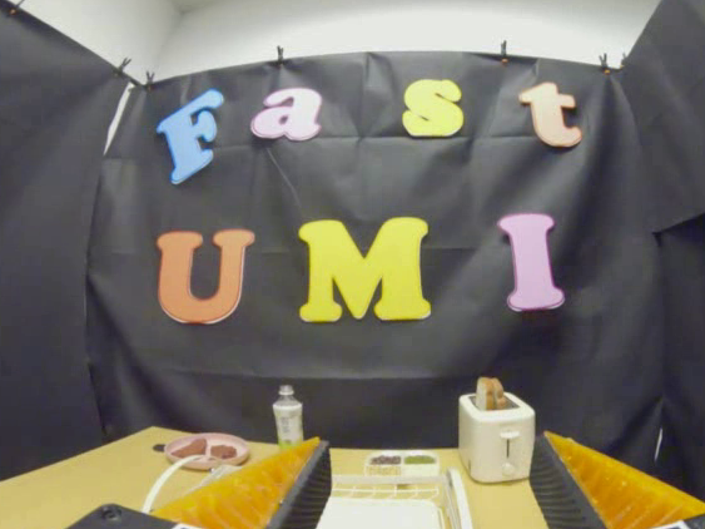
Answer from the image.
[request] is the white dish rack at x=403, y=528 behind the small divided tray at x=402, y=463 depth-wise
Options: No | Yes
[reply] No
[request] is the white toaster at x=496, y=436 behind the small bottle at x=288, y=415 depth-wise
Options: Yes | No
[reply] No
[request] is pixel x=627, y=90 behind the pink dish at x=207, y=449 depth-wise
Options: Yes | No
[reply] Yes
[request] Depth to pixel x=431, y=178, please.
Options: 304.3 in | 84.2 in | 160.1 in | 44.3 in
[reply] 44.3 in
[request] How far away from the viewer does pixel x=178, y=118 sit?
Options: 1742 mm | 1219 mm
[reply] 1219 mm
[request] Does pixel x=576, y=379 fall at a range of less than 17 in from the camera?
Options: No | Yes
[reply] No
